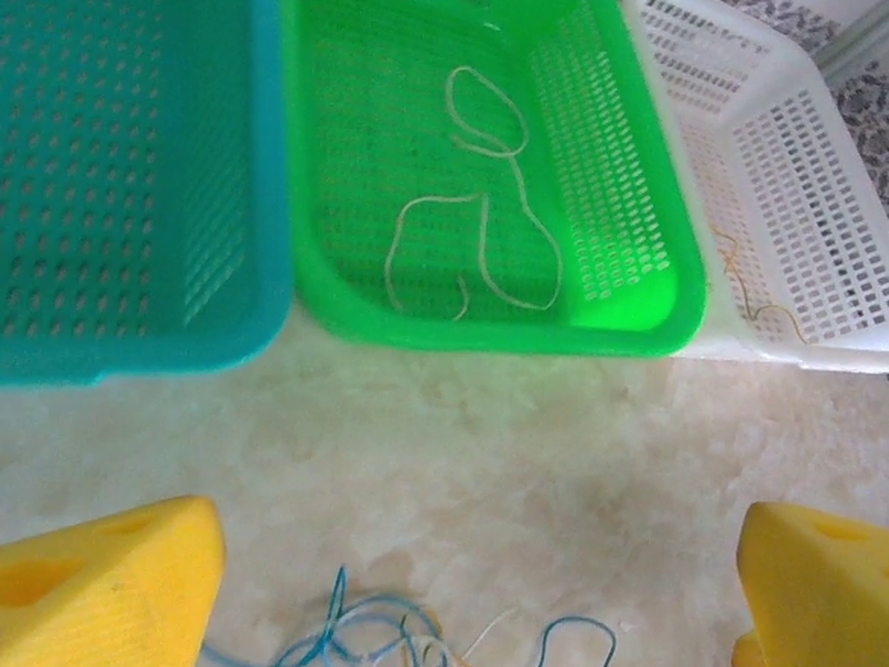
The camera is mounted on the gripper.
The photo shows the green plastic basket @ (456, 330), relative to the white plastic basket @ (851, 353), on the left.
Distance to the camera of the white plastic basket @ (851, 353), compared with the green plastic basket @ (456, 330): farther.
